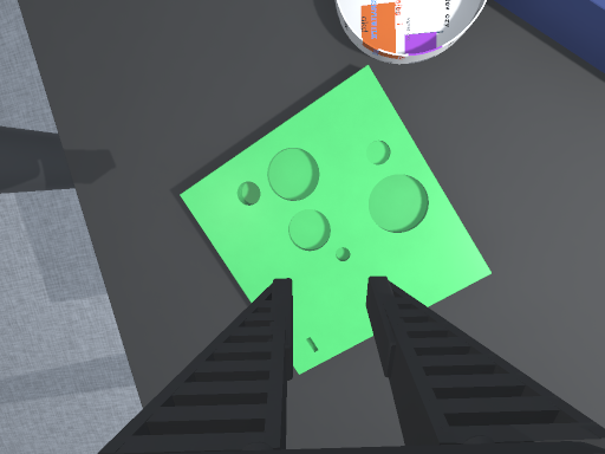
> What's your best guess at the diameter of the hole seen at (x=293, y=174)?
46 millimetres
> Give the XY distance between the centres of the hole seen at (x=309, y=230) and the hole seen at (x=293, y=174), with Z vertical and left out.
51 millimetres
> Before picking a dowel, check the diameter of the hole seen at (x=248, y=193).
21 millimetres
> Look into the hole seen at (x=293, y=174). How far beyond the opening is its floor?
8 millimetres
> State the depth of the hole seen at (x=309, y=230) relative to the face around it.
6 millimetres
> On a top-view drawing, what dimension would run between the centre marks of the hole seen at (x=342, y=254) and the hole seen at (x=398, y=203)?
65 millimetres
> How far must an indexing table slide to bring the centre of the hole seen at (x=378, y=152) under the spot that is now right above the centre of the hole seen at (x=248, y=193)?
118 millimetres
